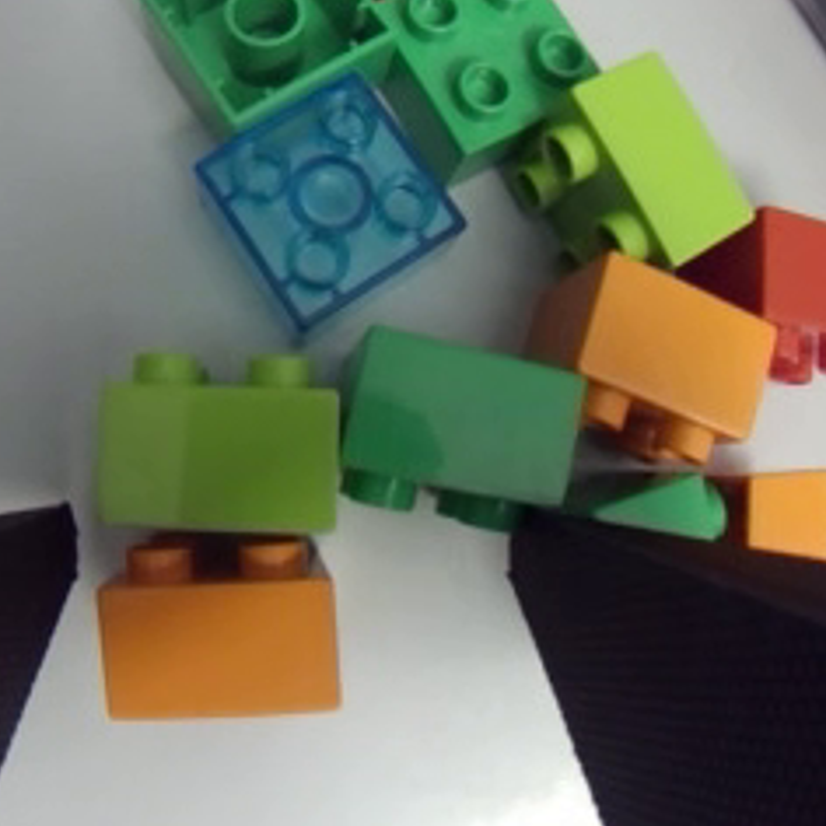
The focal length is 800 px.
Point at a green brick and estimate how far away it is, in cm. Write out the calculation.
Location: (218, 442)
Edges: (96, 446), (337, 446)
Size in the image = 337 - 96 = 241 px
Real size ≈ 3.1 cm
Distance from the camera = focal length * real size / size in the image = 800 * 3.1 / 241 = 10.3 cm
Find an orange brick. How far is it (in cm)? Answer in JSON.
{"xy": [225, 638], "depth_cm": 9.7}
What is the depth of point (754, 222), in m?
0.113
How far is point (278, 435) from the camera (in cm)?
10.1
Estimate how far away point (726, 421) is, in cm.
10.5
